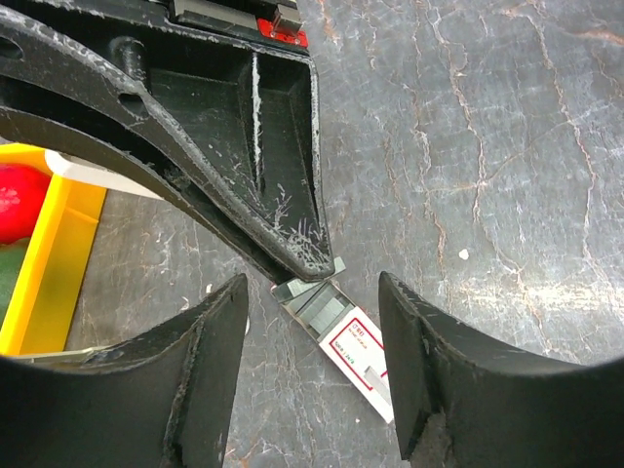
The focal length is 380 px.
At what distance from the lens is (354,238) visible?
0.299m

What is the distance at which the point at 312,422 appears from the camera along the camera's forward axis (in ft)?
0.865

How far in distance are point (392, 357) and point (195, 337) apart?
64 millimetres

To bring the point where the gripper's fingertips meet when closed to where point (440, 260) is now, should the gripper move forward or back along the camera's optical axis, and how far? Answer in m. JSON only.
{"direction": "forward", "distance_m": 0.127}

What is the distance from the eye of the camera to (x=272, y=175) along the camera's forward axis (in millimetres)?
136

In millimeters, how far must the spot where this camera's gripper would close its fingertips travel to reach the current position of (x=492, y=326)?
162

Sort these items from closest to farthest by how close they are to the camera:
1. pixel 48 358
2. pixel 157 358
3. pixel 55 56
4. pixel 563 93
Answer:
pixel 157 358 < pixel 55 56 < pixel 48 358 < pixel 563 93

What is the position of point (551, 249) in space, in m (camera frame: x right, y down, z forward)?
(0.158, 0.010, 0.258)

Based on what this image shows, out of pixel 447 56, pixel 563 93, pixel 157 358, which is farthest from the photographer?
pixel 447 56

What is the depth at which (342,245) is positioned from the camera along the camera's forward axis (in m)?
0.300

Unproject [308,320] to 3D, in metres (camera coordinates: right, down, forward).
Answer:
(-0.007, 0.063, 0.281)

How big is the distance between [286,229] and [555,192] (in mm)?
228

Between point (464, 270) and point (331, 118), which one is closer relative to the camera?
point (464, 270)

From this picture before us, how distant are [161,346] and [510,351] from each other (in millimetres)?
72

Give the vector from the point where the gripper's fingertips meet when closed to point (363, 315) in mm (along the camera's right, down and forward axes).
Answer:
(34, 36, 117)

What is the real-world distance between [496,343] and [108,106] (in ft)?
0.406

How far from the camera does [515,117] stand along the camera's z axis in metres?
0.295

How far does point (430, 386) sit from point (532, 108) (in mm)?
288

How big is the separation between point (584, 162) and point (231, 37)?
262 mm

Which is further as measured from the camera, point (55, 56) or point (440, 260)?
point (440, 260)

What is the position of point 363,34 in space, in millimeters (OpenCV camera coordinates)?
(43, -192, 364)

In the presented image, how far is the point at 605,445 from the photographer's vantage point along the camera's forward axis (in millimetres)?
37

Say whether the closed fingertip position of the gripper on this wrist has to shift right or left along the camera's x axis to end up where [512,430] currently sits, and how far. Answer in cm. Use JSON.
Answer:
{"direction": "right", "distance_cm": 3.0}

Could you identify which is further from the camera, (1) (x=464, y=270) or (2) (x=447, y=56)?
(2) (x=447, y=56)

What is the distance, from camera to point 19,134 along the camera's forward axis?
0.129 metres

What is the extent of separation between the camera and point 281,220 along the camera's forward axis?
13.1cm

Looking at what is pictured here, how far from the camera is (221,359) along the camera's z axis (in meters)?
0.107
